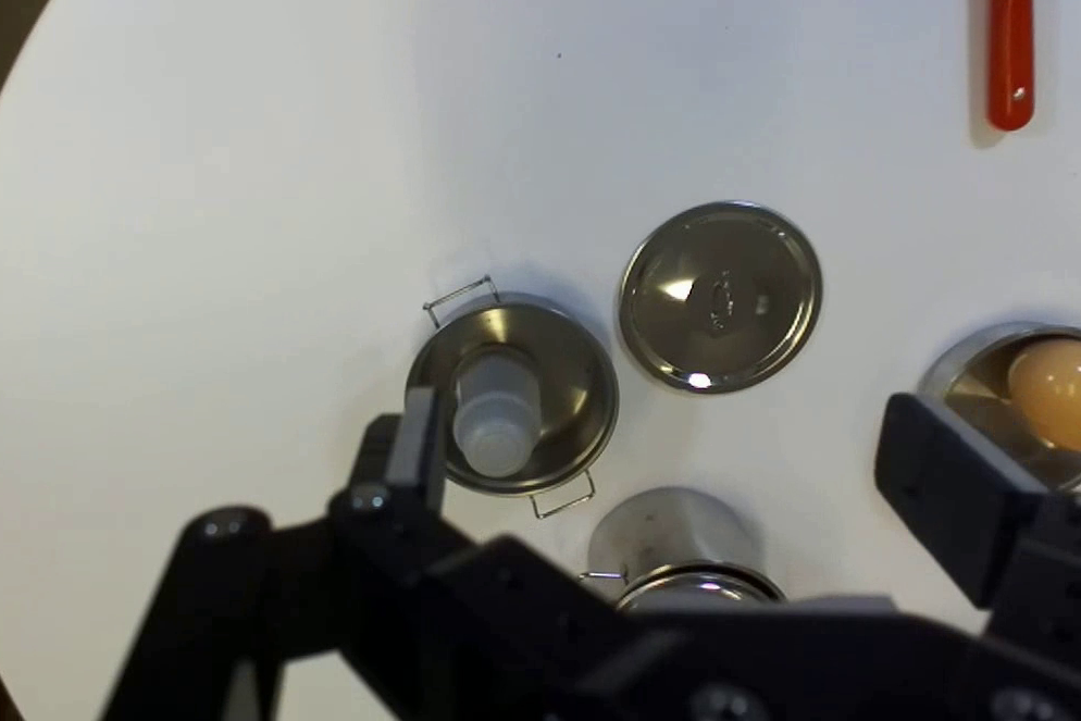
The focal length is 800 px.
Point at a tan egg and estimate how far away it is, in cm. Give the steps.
Pixel: (1071, 395)
Endpoints: (1066, 450), (1072, 338)
Apparent size = √((1072 − 1066)² + (450 − 338)²) = 112 px
Actual size ≈ 5.3 cm
Depth = focal length × actual size / apparent size = 800 × 5.3 / 112 = 37.9 cm
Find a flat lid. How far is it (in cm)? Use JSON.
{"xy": [723, 291], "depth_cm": 38.8}
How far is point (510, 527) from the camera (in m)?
0.438
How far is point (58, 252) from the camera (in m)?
0.383
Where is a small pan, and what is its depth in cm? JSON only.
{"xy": [989, 386], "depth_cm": 39.1}
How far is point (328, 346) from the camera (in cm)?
39.9
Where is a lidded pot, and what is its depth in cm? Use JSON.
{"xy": [675, 537], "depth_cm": 39.0}
